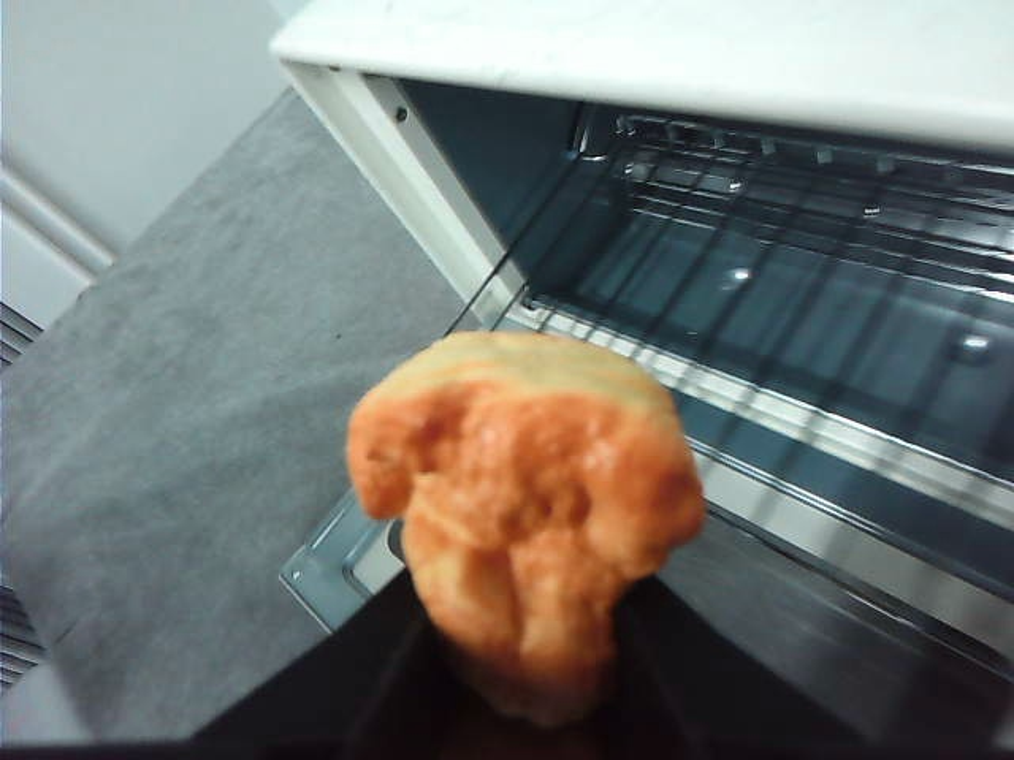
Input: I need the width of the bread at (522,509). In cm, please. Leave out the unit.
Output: 3.8
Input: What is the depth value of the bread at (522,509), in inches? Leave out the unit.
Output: 3.3
